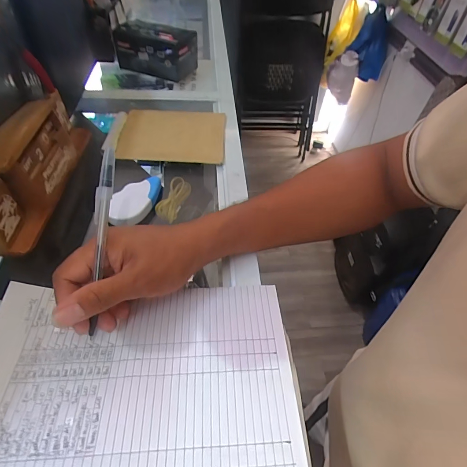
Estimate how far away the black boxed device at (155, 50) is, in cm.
62.8
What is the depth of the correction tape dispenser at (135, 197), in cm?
37.8
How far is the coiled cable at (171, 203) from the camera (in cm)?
69.2
